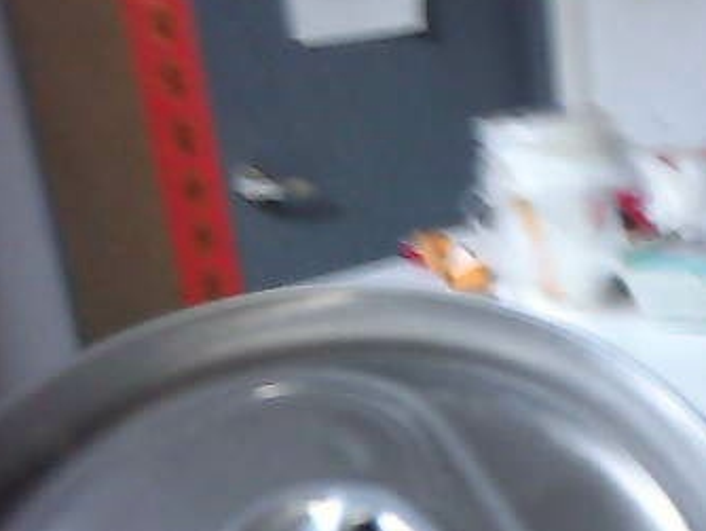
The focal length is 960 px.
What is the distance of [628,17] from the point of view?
1250 mm

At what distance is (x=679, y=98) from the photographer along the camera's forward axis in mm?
1206

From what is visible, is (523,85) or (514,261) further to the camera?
(523,85)

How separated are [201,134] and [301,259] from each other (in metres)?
0.533

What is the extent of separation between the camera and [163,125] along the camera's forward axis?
197.5 cm

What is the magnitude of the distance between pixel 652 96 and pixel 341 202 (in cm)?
49.0

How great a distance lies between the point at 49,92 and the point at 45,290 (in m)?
0.413

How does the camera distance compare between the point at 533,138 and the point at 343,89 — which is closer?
the point at 533,138

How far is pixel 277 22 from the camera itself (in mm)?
1455

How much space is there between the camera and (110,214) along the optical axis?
209.0cm

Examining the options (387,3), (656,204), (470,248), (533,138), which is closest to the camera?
(533,138)

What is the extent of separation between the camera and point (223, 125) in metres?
1.510

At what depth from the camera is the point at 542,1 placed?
1.354m

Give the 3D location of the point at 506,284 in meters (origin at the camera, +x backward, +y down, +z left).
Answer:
(-0.643, 0.012, -0.103)

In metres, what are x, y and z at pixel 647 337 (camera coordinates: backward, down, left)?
(-0.549, 0.042, -0.173)

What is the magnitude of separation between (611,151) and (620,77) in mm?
717

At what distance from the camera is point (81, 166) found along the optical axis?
2082 millimetres

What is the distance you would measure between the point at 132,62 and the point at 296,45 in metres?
0.609

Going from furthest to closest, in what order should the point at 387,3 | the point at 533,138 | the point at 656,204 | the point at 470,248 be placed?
1. the point at 387,3
2. the point at 656,204
3. the point at 470,248
4. the point at 533,138

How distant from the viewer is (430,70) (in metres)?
1.444

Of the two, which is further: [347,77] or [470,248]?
[347,77]

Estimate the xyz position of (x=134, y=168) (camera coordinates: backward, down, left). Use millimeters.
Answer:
(-2035, -192, 434)

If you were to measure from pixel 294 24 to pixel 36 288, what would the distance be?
99.4 cm
